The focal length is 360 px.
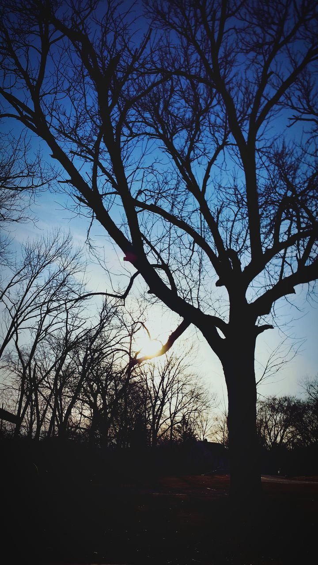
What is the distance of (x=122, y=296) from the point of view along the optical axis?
727 cm

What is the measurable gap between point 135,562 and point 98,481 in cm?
726

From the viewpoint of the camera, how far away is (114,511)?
607 centimetres

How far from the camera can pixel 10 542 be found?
440 centimetres

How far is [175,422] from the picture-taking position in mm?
42750

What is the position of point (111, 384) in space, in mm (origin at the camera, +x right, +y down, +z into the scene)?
(-1254, 2663, 9367)

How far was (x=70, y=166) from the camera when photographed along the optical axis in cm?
626

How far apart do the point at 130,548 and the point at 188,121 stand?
741 cm

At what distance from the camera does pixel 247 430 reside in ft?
19.0

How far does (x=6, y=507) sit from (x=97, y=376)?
8.95ft

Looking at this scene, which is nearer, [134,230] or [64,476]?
[134,230]

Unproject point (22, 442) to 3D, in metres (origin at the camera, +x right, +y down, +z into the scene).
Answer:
(-3.61, 4.24, 9.45)

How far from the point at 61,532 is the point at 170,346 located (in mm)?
3531

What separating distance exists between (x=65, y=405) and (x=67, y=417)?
5958mm

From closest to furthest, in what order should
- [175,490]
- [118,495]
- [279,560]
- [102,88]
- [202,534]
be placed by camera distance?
[279,560] < [202,534] < [102,88] < [118,495] < [175,490]

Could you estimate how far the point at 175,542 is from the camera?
428 centimetres

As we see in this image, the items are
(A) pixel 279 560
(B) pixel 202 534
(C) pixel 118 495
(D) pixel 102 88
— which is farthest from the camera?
(C) pixel 118 495

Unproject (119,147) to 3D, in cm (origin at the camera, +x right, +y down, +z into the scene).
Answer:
(-75, -252, 668)

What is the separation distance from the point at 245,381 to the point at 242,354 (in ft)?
1.53

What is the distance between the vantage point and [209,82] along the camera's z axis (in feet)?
23.0

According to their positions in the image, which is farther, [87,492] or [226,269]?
[87,492]

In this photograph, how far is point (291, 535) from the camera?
436 cm

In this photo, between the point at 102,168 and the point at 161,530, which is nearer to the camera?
the point at 161,530
